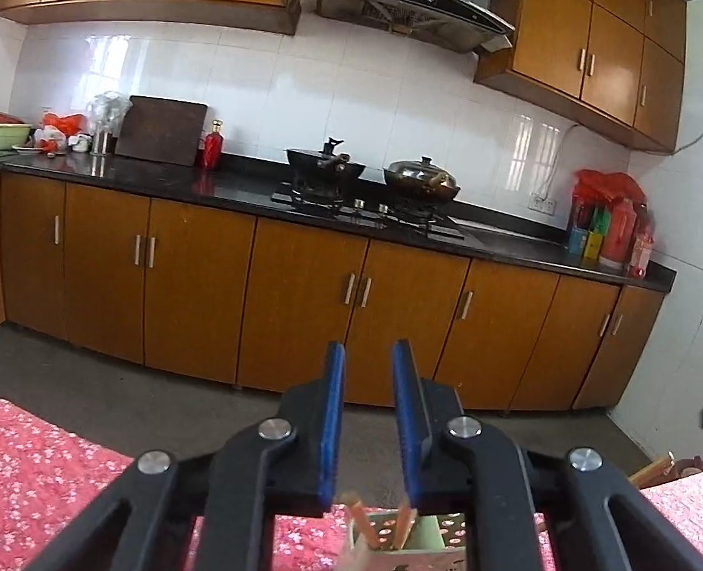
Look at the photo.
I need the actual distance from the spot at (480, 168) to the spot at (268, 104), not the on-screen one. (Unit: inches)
It comes to 42.7 inches.
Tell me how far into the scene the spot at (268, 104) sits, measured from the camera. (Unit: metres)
It's 1.666 metres away.
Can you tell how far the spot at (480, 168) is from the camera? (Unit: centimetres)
Roughly 185.7 centimetres from the viewpoint.
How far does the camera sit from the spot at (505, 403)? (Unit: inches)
It's 65.2 inches away.
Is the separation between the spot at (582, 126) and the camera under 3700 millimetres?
Yes.
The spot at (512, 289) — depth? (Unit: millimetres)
It's 1450 millimetres away.
